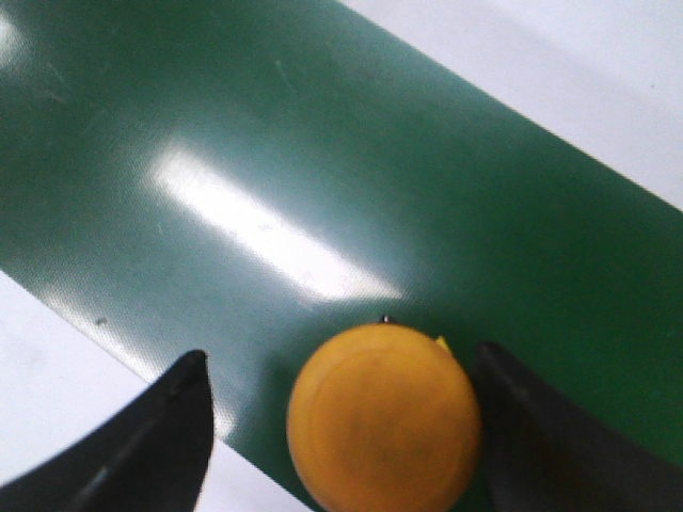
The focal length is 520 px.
Query: the depth at the spot at column 406, row 463? Measure in centimetres. Leave out the unit.
Result: 11
Query: camera to the spot at column 294, row 306 distance pls
Measure in centimetres. Leave out the unit.
Result: 18
Query: the depth at the spot at column 577, row 236? Measure in centimetres. Leave out the unit.
Result: 18
Query: Taking depth into account, what's the distance between the spot at column 442, row 272 and the spot at column 406, row 463? Measure in centimetres. Leave out the unit.
Result: 8
Query: Depth of the spot at column 567, row 378 from the viewer? Measure in centimetres. Leave out the unit.
Result: 17
Query: How far is the spot at column 530, row 254 from me, looking through this camera? Measure in centimetres. Leave out the unit.
Result: 18
Query: Work out how far the spot at column 567, row 378 is from the spot at column 294, row 306. Measure in centimetres. Leave out the unit.
Result: 9
Query: Compute the depth of the spot at column 442, row 272 in camera coordinates. Measure in centimetres. Leave out the unit.
Result: 18
